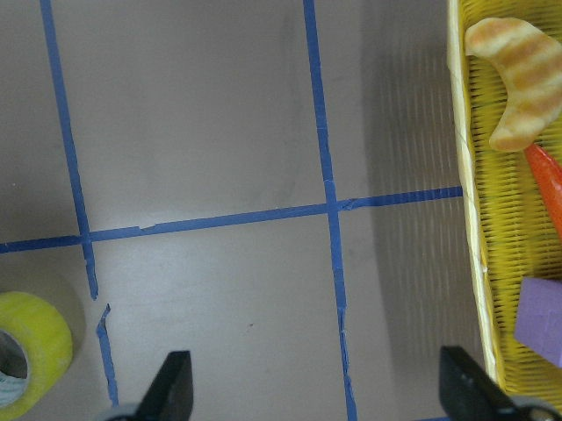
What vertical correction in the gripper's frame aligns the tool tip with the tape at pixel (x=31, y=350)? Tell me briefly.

It's 8.6 centimetres down.

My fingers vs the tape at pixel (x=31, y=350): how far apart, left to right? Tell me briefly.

23.8 centimetres left, roughly.

